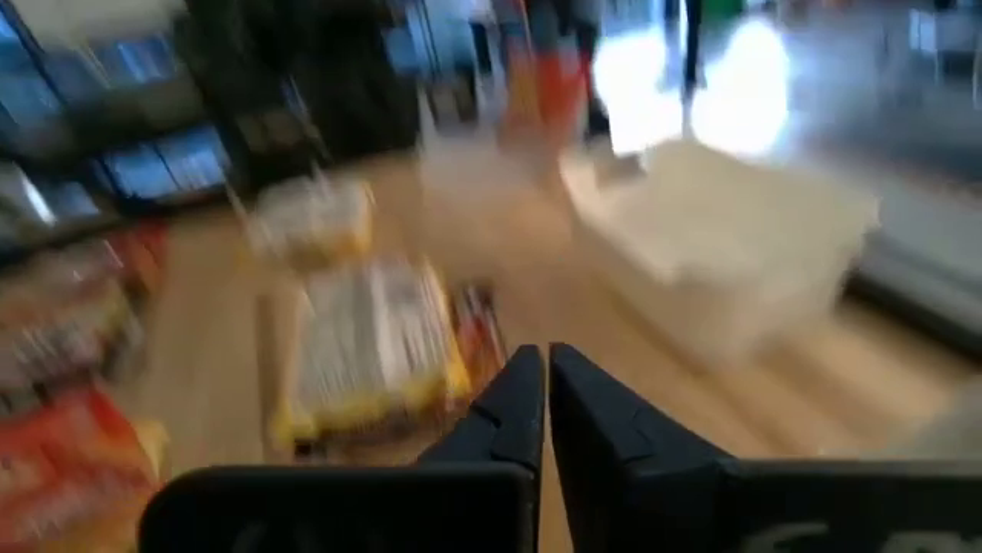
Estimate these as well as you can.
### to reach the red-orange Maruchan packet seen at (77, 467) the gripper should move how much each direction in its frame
Move 23.0 cm left, 12.6 cm down and 10.8 cm forward.

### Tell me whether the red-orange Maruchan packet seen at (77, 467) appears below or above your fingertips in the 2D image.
The red-orange Maruchan packet seen at (77, 467) appears below the fingertips in the 2D image.

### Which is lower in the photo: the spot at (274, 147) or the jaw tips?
The jaw tips are lower in the photo.

